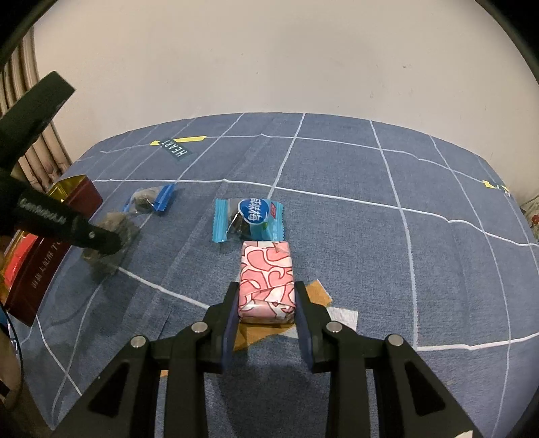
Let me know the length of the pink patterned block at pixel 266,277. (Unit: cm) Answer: 4.8 cm
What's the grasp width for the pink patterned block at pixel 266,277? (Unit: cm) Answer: 2.9 cm
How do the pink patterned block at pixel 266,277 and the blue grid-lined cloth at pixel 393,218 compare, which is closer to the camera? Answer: The pink patterned block
